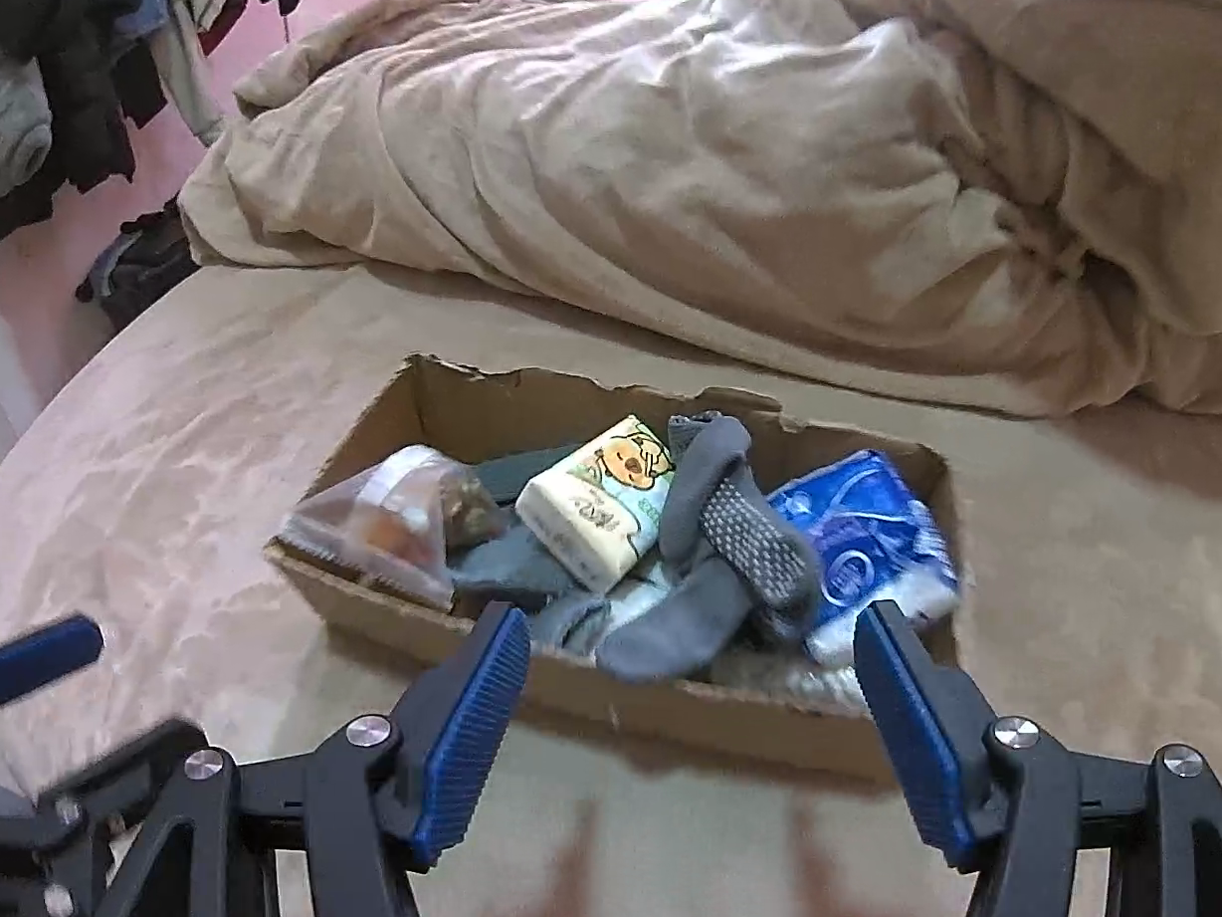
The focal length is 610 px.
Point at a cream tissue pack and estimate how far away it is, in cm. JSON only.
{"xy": [600, 509], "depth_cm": 21.4}
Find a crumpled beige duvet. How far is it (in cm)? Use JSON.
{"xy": [851, 174], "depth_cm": 31.3}
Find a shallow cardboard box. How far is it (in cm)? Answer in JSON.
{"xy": [600, 703], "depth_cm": 19.5}
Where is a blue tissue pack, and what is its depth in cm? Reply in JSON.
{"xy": [859, 539], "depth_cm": 21.0}
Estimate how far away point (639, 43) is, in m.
0.48
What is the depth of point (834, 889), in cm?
17.5
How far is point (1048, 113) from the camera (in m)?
0.30
